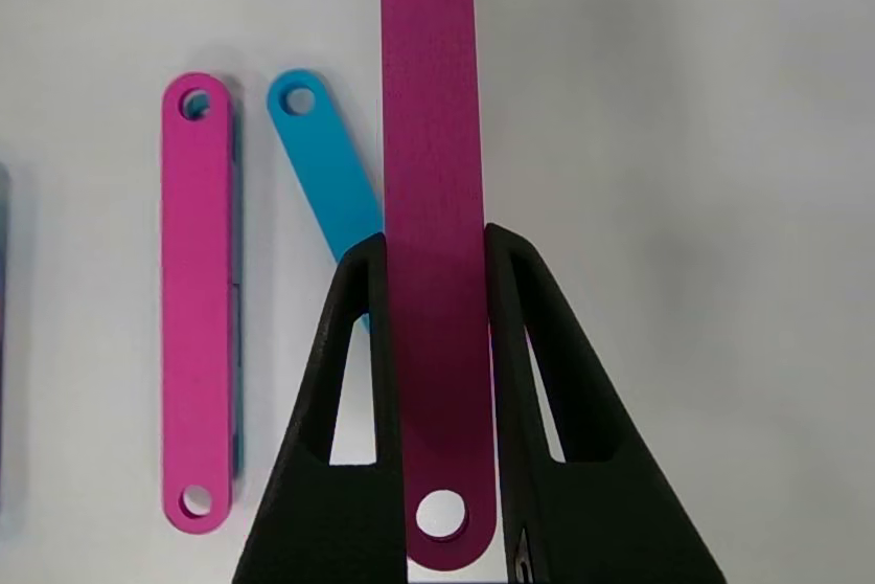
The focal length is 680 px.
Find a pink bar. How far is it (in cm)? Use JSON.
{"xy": [433, 161], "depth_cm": 13.0}
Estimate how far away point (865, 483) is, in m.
0.18
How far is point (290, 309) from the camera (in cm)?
20.0
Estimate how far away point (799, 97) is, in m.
0.19
